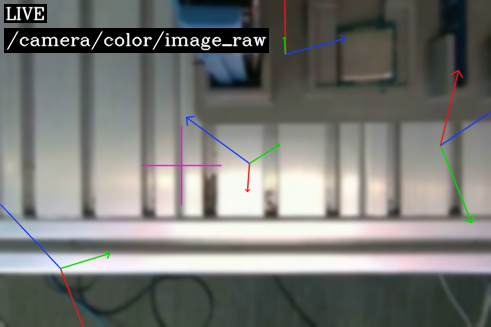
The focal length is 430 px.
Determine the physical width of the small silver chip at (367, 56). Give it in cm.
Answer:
For the small silver chip at (367, 56), the width is 3.2cm.
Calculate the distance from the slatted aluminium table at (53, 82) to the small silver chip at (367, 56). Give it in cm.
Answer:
distance from the slatted aluminium table at (53, 82) to the small silver chip at (367, 56) is roughly 20.2cm
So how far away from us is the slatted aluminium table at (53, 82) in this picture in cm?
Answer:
By my estimate, the slatted aluminium table at (53, 82) is 27.8cm from the camera.
